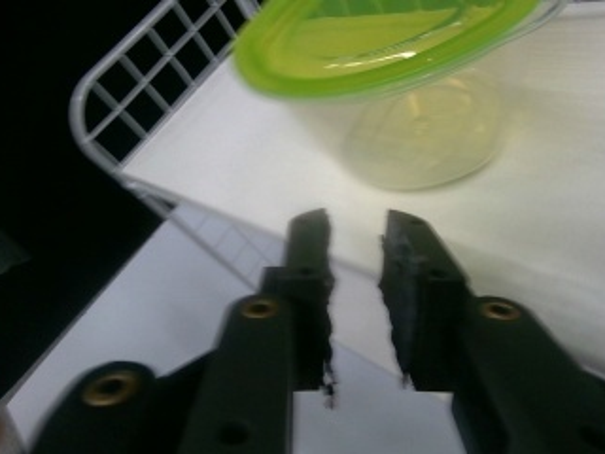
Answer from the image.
Q: Which one is closer up, point [377, 419] or point [394, 227]? Tell me briefly.
A: Point [394, 227] is closest.
Q: Find the depth of point [458, 311]. [cm] Tell me briefly.
A: About 7.3 cm.
Q: What is the distance between the camera and point [596, 261]? [cm] Tell me briefly.
A: About 11.3 cm from the camera.
Q: is point [407, 280] nearer to camera compared to point [535, 254]
(yes/no)
A: yes
Q: distance from camera to point [324, 148]? [cm] Tell me briefly.
A: About 19.3 cm.
